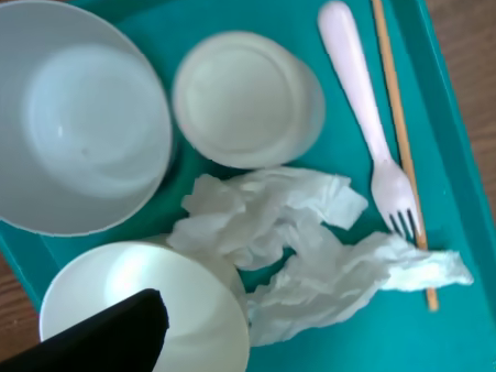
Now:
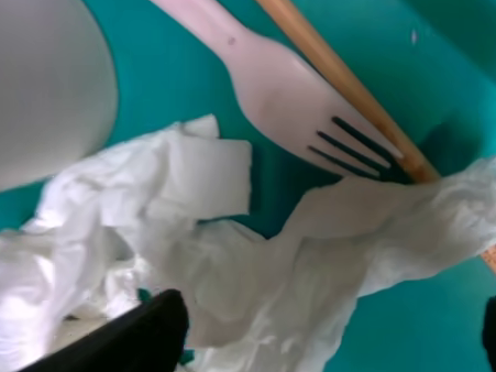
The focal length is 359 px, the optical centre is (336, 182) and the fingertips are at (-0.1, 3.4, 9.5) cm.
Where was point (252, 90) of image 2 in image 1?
[383, 183]
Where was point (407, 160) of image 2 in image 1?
[420, 237]
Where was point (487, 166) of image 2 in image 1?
[451, 254]
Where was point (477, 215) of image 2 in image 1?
[440, 272]
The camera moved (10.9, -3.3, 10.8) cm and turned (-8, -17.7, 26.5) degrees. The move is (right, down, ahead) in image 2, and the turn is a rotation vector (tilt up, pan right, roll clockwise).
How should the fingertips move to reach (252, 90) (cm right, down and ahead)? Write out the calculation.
In image 1: (383, 183)
Lens distortion: small
With the camera's turn undone = (383, 183) rotated by (8, 17.7, -26.5) degrees = (485, 81)
Disparity in x = 485 - 252 = 233 px
Pixels from centre = 485 - 336 = 149 px
Depth = (focal length · move right - pixels from centre · move ahead) / disparity = (359 · 10.9 - 149 · 10.8) / 233 = (3913.1 - 1609.2) / 233 = 2303.9 / 233 = 9.9 cm
Right of the camera = (x - centre x) · depth / focal length = (252 - 336) · 9.9 / 359 = -2.3 cm
Down from the camera = (y - centre y) · depth / focal length = (90 - 182) · 9.9 / 359 = -2.5 cm
Offset = (right, down, depth) - fingertips = (-2.3, -2.5, 9.9) - (-0.1, 3.4, 9.5) = (-2.2, -5.9, 0.4) cm
Between the fingers? no
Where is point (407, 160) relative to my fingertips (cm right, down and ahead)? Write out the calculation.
In image 1: (420, 237)
Lens distortion: small
With the camera's turn undone = (420, 237) rotated by (8, 17.7, -26.5) degrees = (553, 115)
Disparity in x = 553 - 407 = 146 px
Pixels from centre = 553 - 336 = 217 px
Depth = (focal length · move right - pixels from centre · move ahead) / disparity = (359 · 10.9 - 217 · 10.8) / 146 = (3913.1 - 2343.6) / 146 = 1569.5 / 146 = 10.8 cm
Right of the camera = (x - centre x) · depth / focal length = (407 - 336) · 10.8 / 359 = 2.1 cm
Down from the camera = (y - centre y) · depth / focal length = (160 - 182) · 10.8 / 359 = -0.7 cm
Offset = (right, down, depth) - fingertips = (2.1, -0.7, 10.8) - (-0.1, 3.4, 9.5) = (2.2, -4.1, 1.3) cm
Between the fingers? no
